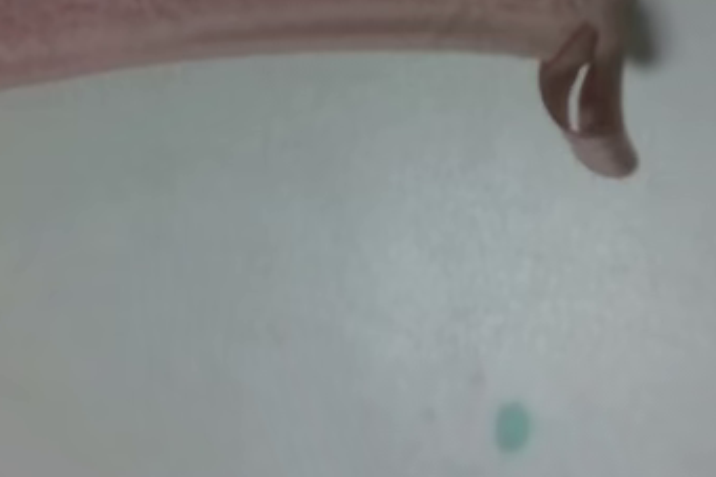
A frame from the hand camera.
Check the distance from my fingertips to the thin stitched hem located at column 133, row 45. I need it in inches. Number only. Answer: 3.3
